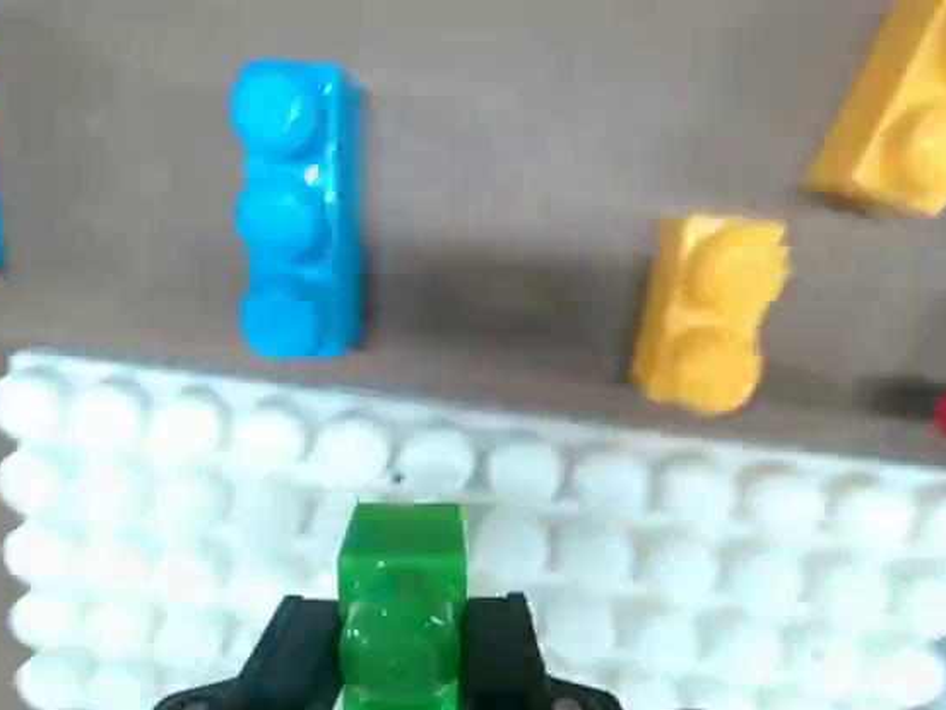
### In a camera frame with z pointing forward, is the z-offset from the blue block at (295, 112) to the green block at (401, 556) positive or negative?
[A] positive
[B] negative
B

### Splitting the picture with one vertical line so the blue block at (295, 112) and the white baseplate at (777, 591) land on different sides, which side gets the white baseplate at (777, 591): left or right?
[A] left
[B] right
B

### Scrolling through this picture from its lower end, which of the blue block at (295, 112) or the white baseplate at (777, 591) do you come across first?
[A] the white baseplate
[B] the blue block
A

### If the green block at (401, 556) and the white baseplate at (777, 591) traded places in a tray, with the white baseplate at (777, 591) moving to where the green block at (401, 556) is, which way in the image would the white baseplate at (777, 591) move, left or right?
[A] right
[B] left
B

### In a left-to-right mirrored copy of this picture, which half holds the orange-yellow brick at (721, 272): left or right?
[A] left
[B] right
A

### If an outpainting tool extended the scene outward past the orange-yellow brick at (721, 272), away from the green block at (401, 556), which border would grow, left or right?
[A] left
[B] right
B

